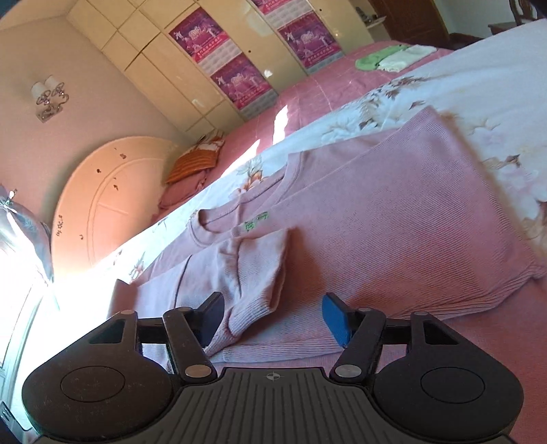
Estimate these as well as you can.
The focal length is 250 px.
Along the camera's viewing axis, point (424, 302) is 0.130 m out.
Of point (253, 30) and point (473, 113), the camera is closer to point (473, 113).
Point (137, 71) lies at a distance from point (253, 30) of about 1.160 m.
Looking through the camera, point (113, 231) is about 1.252 m away.
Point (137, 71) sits 1.801 m from the camera.
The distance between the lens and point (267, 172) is 0.355 m.
